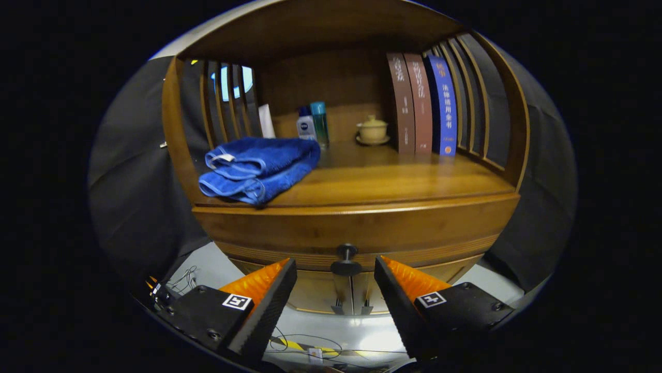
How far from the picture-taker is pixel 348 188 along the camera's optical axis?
0.209 metres

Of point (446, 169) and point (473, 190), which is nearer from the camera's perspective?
point (473, 190)

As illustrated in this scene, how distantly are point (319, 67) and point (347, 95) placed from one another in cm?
13.8

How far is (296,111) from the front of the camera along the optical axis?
1.456ft

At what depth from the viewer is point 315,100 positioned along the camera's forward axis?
420 millimetres

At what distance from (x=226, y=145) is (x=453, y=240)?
41.1 centimetres

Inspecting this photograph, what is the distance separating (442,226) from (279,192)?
8.16 inches

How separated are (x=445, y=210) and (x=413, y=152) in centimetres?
21.2

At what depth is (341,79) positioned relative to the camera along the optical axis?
374mm

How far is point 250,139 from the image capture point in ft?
1.015

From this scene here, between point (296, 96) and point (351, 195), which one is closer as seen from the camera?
point (351, 195)

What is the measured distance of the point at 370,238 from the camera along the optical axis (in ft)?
0.587

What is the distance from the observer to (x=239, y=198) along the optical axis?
204 mm

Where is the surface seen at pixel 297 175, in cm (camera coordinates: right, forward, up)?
(-5.7, 24.8, 3.1)

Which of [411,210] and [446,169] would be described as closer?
[411,210]

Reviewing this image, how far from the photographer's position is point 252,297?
7.5 cm

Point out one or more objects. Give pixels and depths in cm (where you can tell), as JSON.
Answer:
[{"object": "white tube", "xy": [267, 120], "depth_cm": 38.8}, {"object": "countertop", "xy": [392, 182], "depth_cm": 21.0}, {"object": "folded blue towel", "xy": [258, 166], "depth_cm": 21.0}, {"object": "dark round knob", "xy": [347, 259]}, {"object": "saucer", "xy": [373, 142], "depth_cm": 38.3}]

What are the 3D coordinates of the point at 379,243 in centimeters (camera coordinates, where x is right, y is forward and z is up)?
(5.1, 18.2, -6.5)
